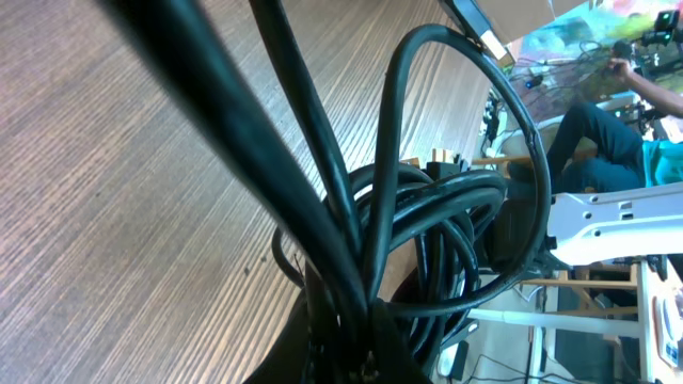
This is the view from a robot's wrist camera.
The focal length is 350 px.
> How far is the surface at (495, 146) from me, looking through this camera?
231 centimeters.
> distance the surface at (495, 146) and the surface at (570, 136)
72 centimeters.
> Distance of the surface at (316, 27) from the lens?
42 centimeters.
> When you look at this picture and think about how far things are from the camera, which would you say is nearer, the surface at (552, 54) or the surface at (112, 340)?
The surface at (112, 340).
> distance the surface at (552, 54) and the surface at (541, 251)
232 centimeters.
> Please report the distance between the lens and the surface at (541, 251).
35 centimeters.
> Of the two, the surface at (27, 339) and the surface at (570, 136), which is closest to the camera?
The surface at (27, 339).
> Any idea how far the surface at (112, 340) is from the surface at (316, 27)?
37 centimeters.
